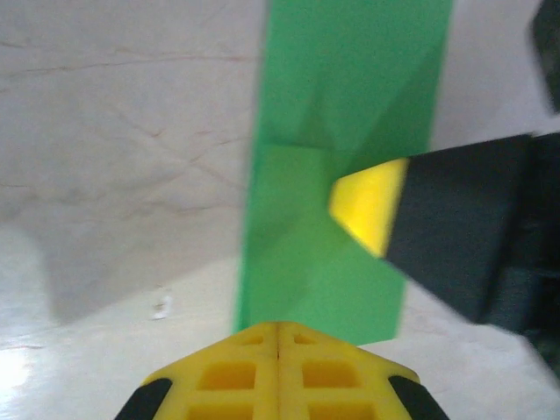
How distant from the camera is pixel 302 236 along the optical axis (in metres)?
0.147

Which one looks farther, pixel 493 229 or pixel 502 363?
pixel 502 363

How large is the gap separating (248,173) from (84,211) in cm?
5.7

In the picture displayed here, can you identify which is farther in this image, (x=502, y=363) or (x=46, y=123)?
(x=502, y=363)

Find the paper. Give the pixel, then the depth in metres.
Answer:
[341, 104], 0.145 metres

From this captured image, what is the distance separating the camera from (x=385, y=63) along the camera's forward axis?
0.153 meters

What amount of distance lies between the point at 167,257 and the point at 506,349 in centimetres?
25.3

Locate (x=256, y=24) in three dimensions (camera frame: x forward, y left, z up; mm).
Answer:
(123, 8, 66)

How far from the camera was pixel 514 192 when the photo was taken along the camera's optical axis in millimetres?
100

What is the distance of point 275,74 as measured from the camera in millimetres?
129

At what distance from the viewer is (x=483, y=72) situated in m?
0.185

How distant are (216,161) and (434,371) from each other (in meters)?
0.185

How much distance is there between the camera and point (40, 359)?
0.107 metres

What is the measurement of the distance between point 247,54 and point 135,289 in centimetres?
9.2

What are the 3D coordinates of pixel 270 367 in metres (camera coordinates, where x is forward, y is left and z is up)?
(0.066, 0.002, -0.031)

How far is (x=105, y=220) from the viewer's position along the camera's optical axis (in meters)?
0.110

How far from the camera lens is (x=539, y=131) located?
22.1cm

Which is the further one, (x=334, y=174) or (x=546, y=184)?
(x=334, y=174)
